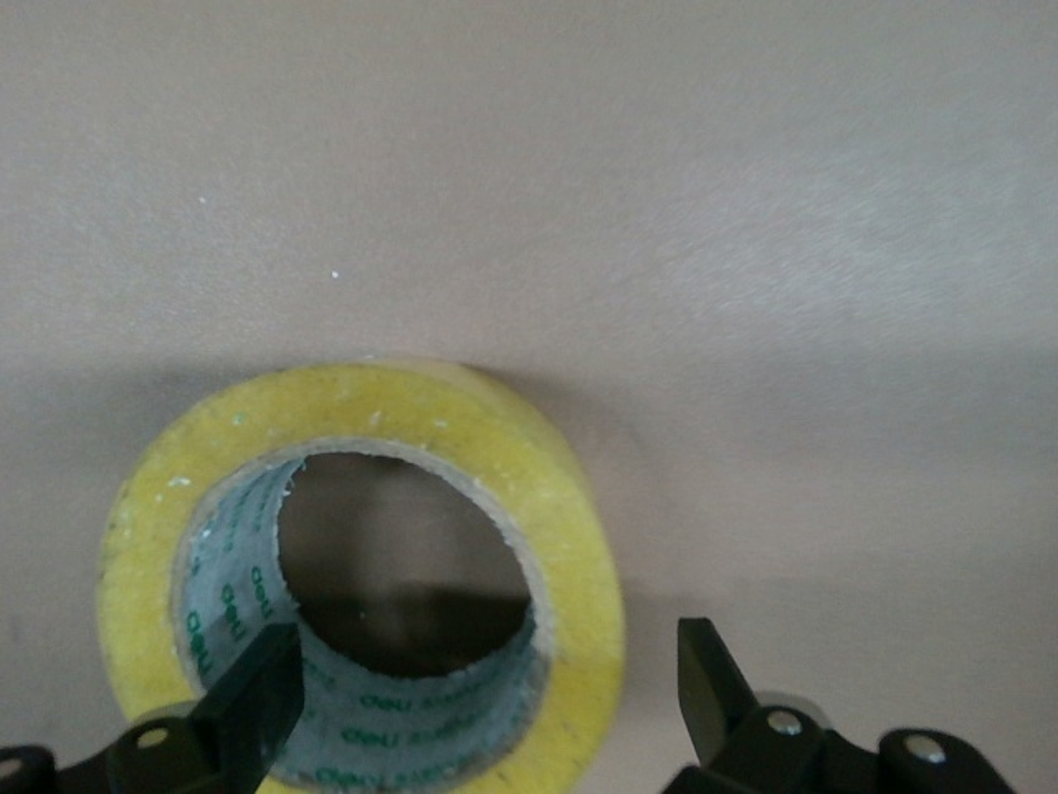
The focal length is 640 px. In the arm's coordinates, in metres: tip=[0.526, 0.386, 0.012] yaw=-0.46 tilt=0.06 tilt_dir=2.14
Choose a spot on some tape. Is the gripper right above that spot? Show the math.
Tape: at (192, 583)
Going straight down, the gripper lands at: (494, 614)
Gap right in the picture ≈ -0.062 m
Gap up in the picture ≈ 0.023 m
Picture right, in the arm's axes = (cos(yaw), sin(yaw)) = (cos(-0.46), sin(-0.46)) = (0.896, -0.444)
Picture up, in the arm's axes = (-sin(yaw), cos(yaw)) = (0.444, 0.896)
Move = gap right × picture right + gap up × picture up = -0.062 × (0.896, -0.444) + 0.023 × (0.444, 0.896) = (-0.045, 0.048) m
New position = tip + move = (0.526, 0.386) + (-0.045, 0.048) = (0.481, 0.434) m
Distance to move = √((-0.045)² + 0.048²) = 0.066 m
Lined up (within 0.02 m)? 0.066 ≥ 0.02, so no
